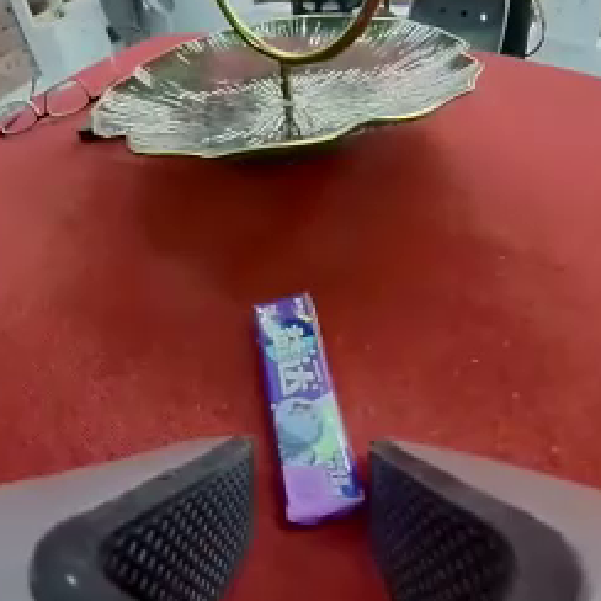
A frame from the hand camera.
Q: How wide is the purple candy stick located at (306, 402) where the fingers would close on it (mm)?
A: Around 21 mm
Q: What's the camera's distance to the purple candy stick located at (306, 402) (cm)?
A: Around 10.9 cm
